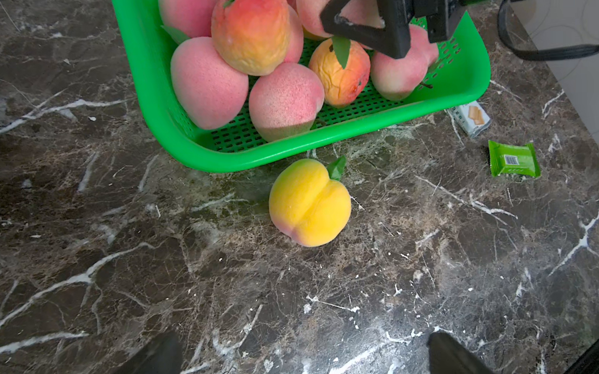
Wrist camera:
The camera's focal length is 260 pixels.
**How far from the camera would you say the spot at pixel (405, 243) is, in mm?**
325 mm

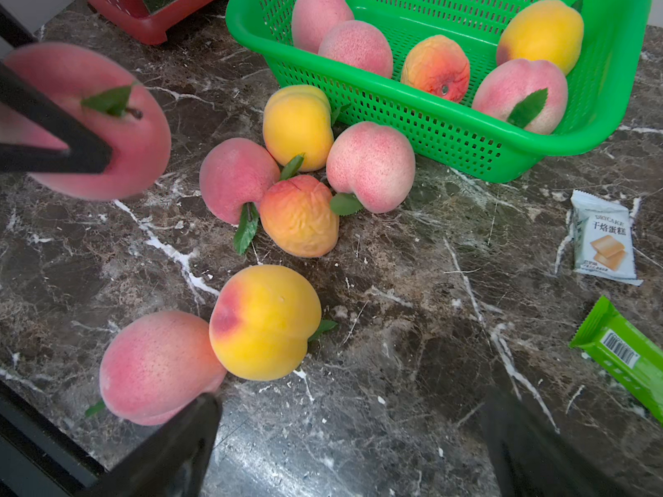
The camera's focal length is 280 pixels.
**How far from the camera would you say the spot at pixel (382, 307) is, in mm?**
260 mm

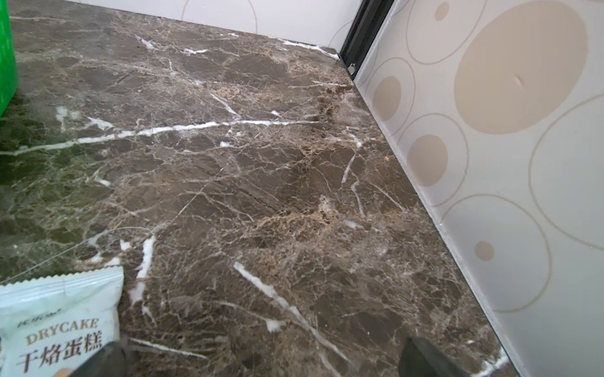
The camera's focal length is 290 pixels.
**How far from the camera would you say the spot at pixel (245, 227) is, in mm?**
199 mm

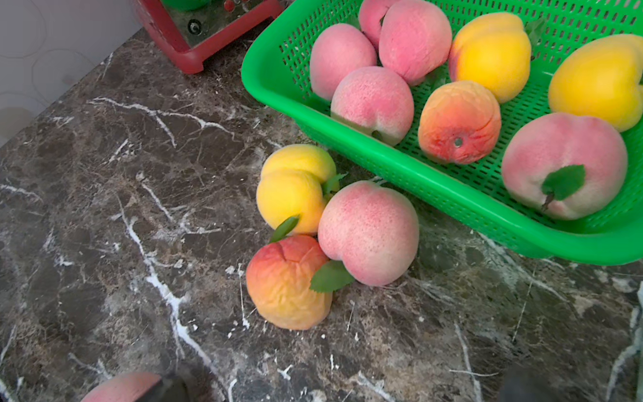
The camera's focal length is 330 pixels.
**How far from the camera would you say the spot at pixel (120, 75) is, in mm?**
586 mm

